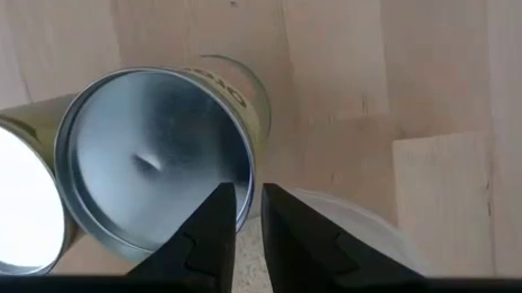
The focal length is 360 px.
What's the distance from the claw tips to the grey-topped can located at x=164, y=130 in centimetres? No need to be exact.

4 centimeters

